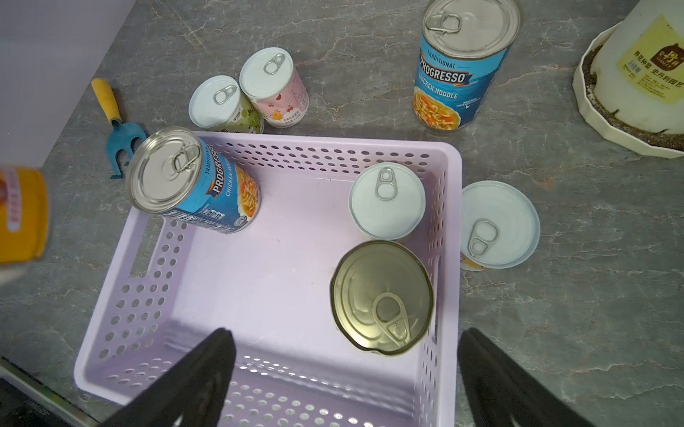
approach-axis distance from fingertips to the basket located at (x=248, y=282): 16.9 centimetres.
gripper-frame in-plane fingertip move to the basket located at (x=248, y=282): Left 12.2 centimetres; down 12.6 centimetres.
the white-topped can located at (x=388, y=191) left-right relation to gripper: Right.
